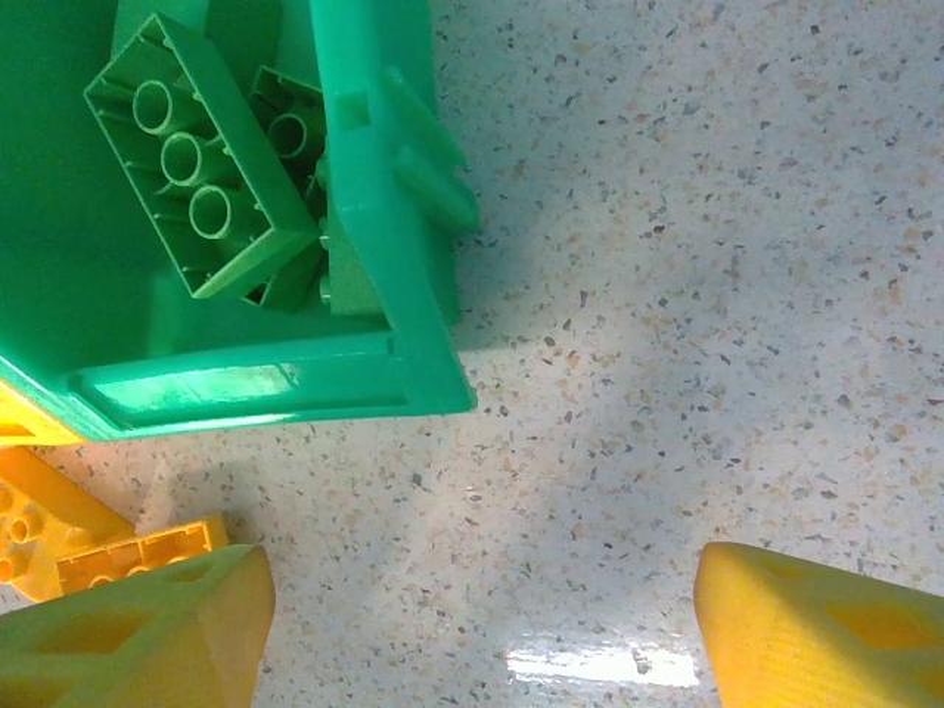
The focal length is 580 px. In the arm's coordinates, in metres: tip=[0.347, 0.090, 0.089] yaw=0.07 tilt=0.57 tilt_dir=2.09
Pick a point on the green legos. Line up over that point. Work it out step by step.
Green legos: at (185, 164)
Where the gripper would land: (553, 490)
Error right in the picture ≈ -0.088 m
Error up in the picture ≈ 0.088 m
Picture right, in the arm's axes = (cos(yaw), sin(yaw)) = (cos(0.07), sin(0.07)) = (0.998, 0.070)
Picture up, in the arm's axes = (-sin(yaw), cos(yaw)) = (-0.070, 0.998)
Move = error right × picture right + error up × picture up = -0.088 × (0.998, 0.070) + 0.088 × (-0.070, 0.998) = (-0.094, 0.082) m
New position = tip + move = (0.347, 0.090) + (-0.094, 0.082) = (0.253, 0.172) m
Distance to move = √((-0.094)² + 0.082²) = 0.125 m
Lined up before moving (within 0.02 m)? 0.125 ≥ 0.02, so no
